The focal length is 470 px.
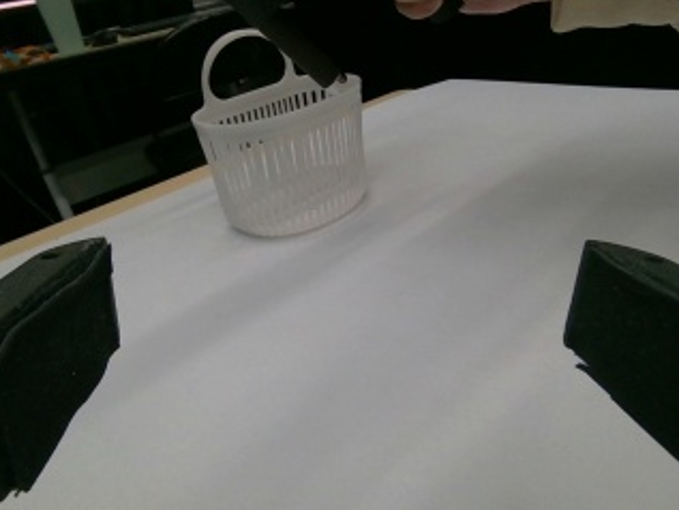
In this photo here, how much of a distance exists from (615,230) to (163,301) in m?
0.30

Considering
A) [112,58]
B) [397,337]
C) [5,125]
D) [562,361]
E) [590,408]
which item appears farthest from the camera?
[5,125]

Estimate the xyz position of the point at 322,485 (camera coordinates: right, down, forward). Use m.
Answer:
(-0.007, 0.091, 0.183)

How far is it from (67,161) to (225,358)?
1.57 meters

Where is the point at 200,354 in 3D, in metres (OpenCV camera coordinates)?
(-0.078, 0.056, 0.256)

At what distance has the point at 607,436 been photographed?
0.624 feet

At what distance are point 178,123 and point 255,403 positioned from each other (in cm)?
171.6

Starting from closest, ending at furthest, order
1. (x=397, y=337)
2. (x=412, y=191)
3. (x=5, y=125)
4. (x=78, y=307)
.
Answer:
(x=78, y=307), (x=397, y=337), (x=412, y=191), (x=5, y=125)

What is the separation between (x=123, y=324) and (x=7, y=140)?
1553 millimetres

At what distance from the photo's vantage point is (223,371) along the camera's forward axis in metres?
0.24

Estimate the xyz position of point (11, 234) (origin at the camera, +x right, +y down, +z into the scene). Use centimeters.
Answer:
(-123.1, -7.6, 165.6)

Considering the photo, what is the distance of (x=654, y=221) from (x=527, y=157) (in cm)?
14.2

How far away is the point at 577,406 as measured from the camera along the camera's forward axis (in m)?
0.20

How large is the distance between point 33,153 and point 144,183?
1.211 feet

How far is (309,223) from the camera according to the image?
1.163ft

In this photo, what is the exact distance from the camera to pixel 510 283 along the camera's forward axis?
0.922 feet

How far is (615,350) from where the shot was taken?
0.09 meters

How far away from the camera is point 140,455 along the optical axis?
20.2 centimetres

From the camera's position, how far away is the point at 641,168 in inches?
15.56

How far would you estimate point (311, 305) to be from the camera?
284mm

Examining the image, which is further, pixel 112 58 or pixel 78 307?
pixel 112 58

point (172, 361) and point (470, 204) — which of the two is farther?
point (470, 204)

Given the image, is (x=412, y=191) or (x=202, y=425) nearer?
(x=202, y=425)
